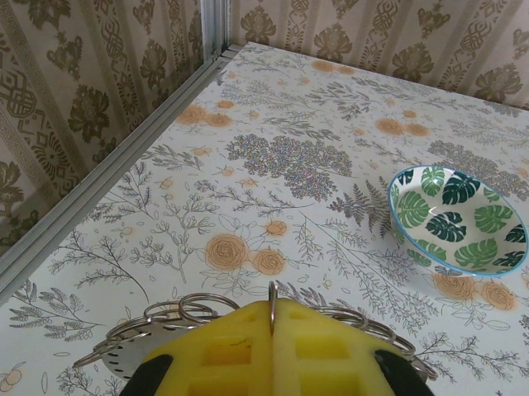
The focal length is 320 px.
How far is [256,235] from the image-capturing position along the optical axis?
318 mm

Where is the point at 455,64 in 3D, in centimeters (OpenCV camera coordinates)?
(31.2, -22.3, 53.0)

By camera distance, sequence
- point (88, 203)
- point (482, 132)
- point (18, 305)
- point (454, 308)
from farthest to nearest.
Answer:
1. point (482, 132)
2. point (88, 203)
3. point (454, 308)
4. point (18, 305)

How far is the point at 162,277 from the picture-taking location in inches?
11.02

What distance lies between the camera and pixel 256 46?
0.590 metres

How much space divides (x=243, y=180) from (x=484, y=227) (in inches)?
9.80

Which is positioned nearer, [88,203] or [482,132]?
[88,203]

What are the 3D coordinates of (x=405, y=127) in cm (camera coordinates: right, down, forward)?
(20.0, -10.3, 46.3)

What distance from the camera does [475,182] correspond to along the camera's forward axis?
0.317 m

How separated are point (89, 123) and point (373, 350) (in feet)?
1.400

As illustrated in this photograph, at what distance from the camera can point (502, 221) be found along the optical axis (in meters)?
0.298

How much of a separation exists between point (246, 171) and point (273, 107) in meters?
0.140

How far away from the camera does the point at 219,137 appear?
1.348ft

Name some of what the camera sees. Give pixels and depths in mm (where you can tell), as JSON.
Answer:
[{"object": "keyring", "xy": [124, 355]}, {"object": "green leaf-patterned bowl", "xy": [459, 218], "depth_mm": 330}]

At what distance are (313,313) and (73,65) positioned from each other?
0.386m

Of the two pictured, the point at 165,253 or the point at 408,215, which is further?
the point at 408,215

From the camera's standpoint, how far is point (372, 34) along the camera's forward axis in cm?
54.1

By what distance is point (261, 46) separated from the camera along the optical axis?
592 millimetres
